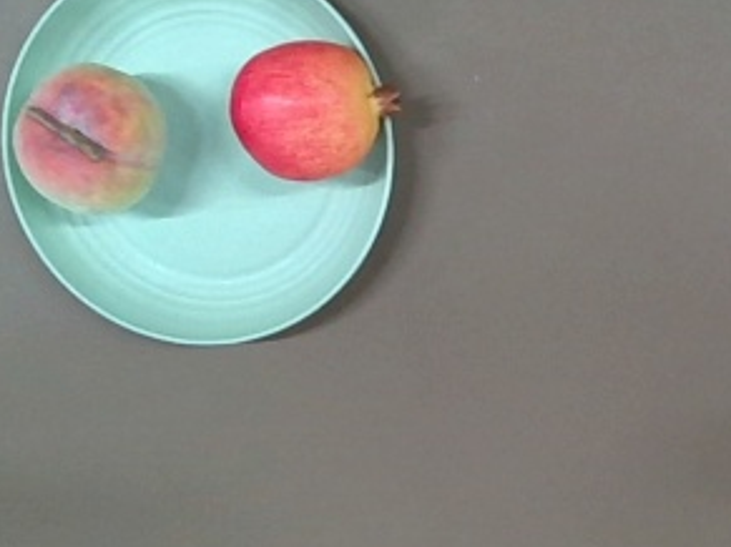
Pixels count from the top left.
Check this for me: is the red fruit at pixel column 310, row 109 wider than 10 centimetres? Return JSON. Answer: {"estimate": false}
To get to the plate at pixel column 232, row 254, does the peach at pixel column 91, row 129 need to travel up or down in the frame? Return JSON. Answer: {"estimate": "down"}
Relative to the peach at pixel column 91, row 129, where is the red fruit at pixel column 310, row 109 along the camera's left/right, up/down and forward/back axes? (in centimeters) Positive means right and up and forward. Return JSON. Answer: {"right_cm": 12.2, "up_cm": 0.7, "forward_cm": -2.1}
